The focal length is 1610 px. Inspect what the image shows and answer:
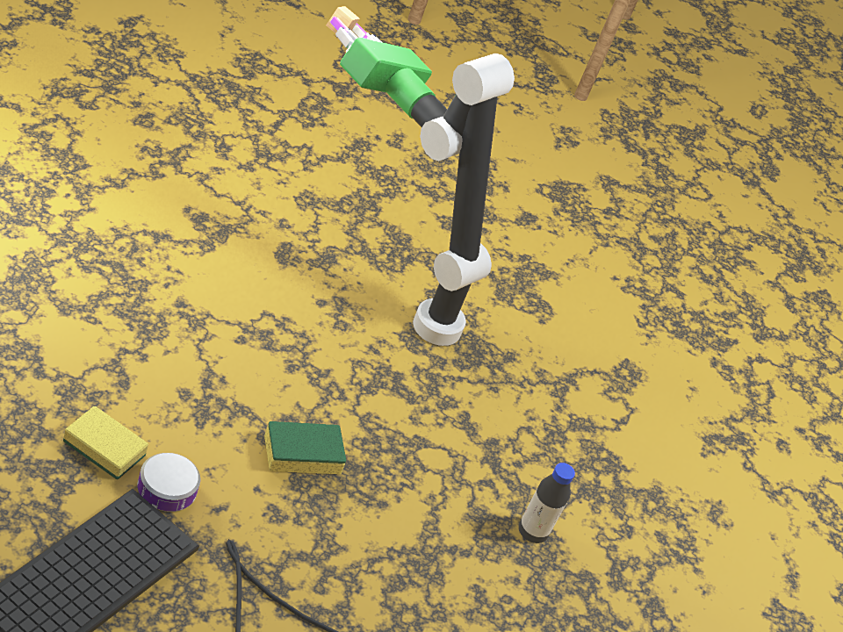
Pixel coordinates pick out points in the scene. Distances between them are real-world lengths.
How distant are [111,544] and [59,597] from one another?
0.112 m

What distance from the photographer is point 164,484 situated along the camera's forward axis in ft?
7.393

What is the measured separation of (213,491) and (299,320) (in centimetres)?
40.0

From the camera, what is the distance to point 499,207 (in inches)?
117.19

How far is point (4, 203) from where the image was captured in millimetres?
2615

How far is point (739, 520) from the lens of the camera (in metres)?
2.576

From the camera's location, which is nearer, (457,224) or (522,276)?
(457,224)

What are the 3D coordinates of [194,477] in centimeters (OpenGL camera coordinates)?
(-32.1, -22.9, -227.7)

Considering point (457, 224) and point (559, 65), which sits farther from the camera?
point (559, 65)

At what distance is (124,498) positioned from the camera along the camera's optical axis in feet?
7.362

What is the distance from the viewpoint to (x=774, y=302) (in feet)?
9.873

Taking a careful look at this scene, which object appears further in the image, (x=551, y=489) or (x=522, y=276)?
(x=522, y=276)

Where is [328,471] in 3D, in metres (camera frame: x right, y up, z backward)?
(-0.138, -0.231, -2.394)

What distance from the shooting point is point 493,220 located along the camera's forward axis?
9.657 feet

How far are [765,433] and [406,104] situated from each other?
839 millimetres

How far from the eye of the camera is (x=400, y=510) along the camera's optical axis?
2390 mm

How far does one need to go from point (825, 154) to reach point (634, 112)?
438mm
